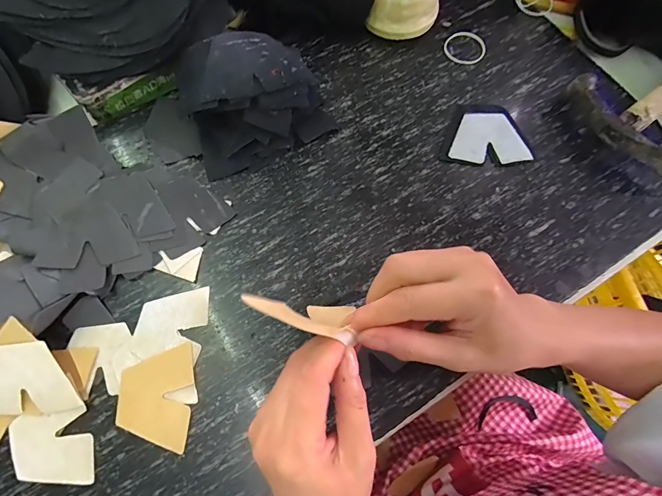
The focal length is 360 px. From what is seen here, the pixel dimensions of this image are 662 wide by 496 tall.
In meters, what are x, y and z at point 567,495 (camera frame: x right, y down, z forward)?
(0.157, 0.166, 0.245)

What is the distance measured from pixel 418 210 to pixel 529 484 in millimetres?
239

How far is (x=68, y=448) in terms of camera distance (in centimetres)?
25.5

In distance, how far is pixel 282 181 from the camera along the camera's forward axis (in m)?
0.352

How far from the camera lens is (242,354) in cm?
29.5

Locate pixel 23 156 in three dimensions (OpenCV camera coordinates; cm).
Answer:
(-28.7, -8.5, 31.4)

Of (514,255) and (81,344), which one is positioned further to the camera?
(514,255)

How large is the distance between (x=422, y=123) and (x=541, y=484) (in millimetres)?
332

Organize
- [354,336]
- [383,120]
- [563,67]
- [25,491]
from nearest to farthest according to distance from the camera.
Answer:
[354,336] < [25,491] < [383,120] < [563,67]

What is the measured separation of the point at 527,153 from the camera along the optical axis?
1.244ft

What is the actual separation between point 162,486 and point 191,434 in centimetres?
4.1

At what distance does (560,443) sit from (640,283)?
2.517 ft

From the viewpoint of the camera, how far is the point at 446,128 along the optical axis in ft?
1.260

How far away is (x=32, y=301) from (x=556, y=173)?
49.0cm

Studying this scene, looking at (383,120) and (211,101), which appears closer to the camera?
(211,101)

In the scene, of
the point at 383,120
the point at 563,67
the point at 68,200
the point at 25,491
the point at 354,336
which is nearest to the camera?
the point at 354,336

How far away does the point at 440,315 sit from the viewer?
197 millimetres

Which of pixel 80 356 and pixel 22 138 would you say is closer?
pixel 80 356

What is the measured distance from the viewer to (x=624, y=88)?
0.420 m

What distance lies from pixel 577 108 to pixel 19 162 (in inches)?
21.68

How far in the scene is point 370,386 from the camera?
29.1 cm

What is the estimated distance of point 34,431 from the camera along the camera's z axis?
0.839ft

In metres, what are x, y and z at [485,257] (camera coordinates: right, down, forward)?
(0.087, 0.006, 0.209)
